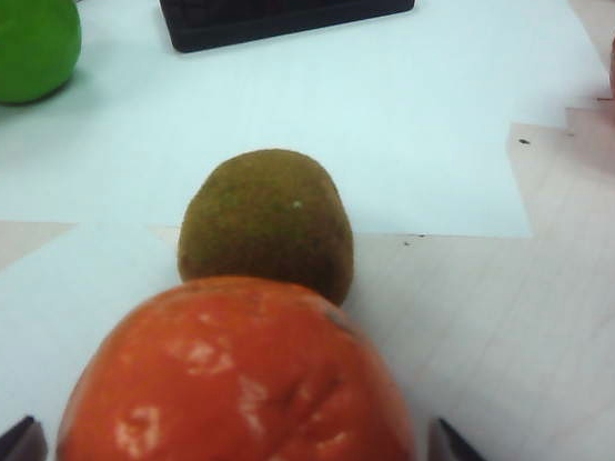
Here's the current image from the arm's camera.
Operator: to get to the kiwi at (268, 226), which way does the gripper go and how far on each axis
Write numbers in words.
Robot: Right five millimetres, up eight millimetres and forward sixty-three millimetres
Operator: need to line up on the flat black slab at (286, 0), how much each way
Write numbers in words.
Robot: Right ten millimetres and up forty-six millimetres
Operator: Give me the in-plane correction for aiming the gripper at the orange-red fruit at (238, 394). Write numbers in words.
Robot: Right two millimetres and up sixteen millimetres
